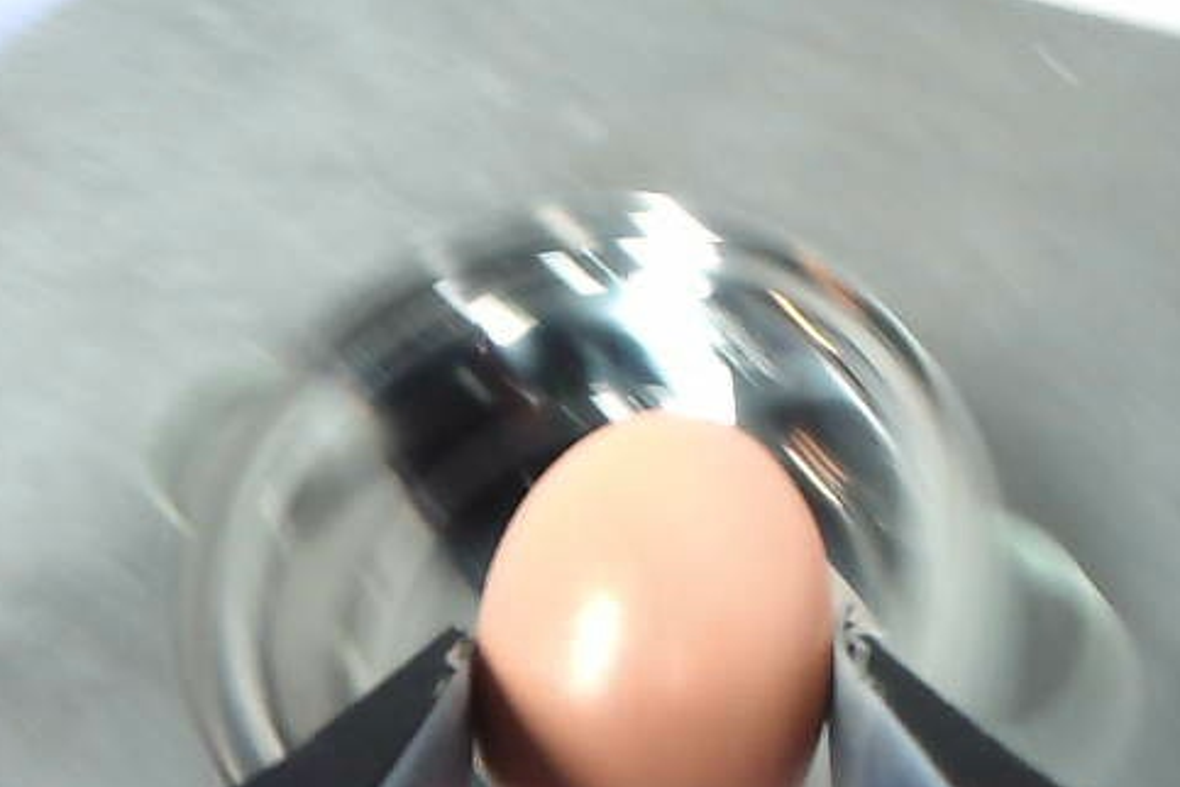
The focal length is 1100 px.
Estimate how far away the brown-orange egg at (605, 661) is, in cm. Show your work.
Real span ≈ 3.8 cm
Opposite edges: (480, 657), (829, 670)
Apparent span = sqrt((829 - 480)^2 + (670 - 657)^2) = 349 px
Depth = focal length * real span / apparent span = 1100 * 3.8 / 349 = 12.0 cm
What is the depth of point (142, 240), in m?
0.61
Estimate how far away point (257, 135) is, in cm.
64.6
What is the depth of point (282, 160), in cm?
63.1
